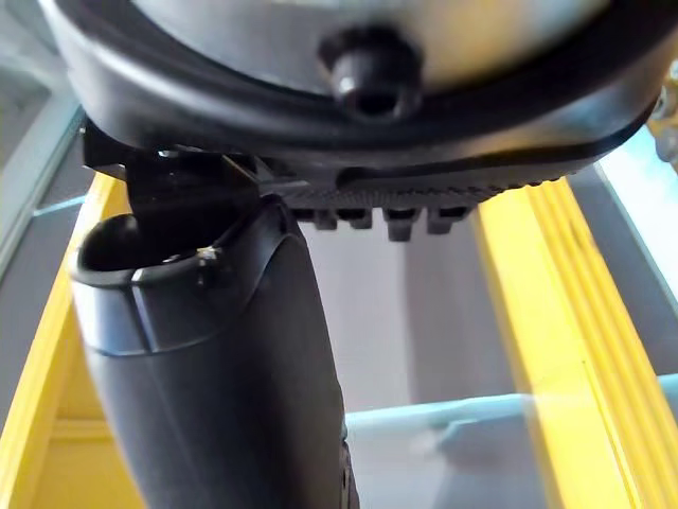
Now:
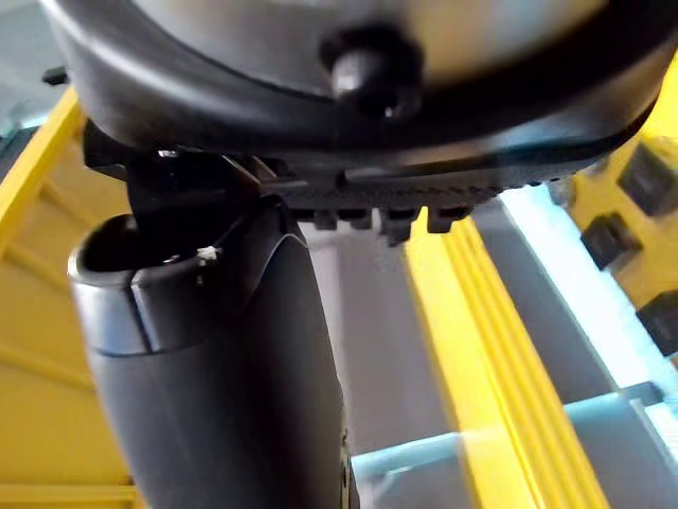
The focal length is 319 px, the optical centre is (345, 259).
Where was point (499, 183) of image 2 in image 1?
on the gripper
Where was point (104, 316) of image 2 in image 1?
on the gripper
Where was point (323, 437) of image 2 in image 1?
on the gripper
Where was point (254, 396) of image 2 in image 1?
on the gripper
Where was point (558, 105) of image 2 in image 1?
on the gripper
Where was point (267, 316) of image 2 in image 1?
on the gripper
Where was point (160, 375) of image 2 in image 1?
on the gripper
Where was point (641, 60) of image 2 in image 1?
on the gripper
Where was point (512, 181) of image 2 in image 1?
on the gripper
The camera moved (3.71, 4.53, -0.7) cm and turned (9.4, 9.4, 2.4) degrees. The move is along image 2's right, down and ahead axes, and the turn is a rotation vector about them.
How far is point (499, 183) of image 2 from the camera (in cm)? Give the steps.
In image 1: it moves with the camera, so can't triangulate
Estimated depth ≈ 6.5 cm
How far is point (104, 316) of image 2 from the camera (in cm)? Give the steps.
In image 1: it moves with the camera, so can't triangulate
Estimated depth ≈ 5.4 cm
